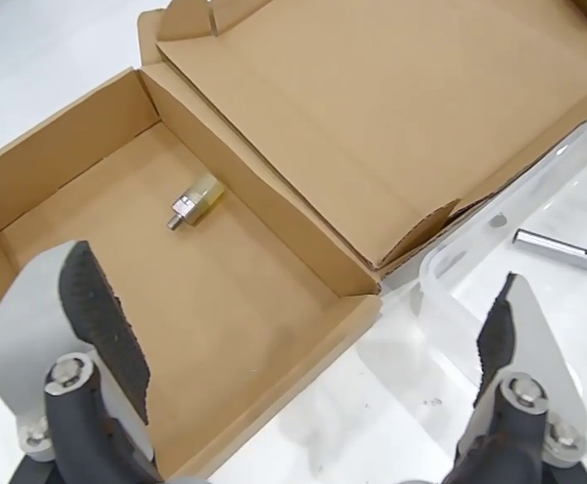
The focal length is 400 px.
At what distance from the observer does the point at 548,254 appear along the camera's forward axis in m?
0.317

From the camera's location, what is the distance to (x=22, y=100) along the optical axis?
1.539 m

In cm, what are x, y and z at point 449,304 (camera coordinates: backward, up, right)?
(-21.7, -3.4, 8.7)

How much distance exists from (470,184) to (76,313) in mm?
285

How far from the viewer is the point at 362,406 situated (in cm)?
28.0

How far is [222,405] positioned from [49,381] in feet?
0.755

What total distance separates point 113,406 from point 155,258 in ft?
0.950

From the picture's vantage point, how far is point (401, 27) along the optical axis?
37.9cm

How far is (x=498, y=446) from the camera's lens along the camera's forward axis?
0.073 m

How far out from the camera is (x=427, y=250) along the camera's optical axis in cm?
24.4

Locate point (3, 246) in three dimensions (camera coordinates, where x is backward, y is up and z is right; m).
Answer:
(-0.379, -0.004, -0.283)

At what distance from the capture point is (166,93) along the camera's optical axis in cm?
36.7

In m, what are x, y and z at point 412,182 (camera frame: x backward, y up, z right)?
(-0.307, 0.046, 0.092)

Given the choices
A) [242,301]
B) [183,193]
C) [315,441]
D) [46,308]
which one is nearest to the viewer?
[46,308]

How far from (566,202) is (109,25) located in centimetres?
191.3

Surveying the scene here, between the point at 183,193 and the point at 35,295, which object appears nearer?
the point at 35,295

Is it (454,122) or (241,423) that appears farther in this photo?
(454,122)

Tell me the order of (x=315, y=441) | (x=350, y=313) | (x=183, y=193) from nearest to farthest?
(x=350, y=313) < (x=315, y=441) < (x=183, y=193)

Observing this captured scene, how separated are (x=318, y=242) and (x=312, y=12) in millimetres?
262

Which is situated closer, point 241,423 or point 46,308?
point 46,308

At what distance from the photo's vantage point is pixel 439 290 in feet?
0.722

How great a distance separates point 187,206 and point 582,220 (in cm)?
34.1

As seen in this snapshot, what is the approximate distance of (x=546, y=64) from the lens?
0.335 meters
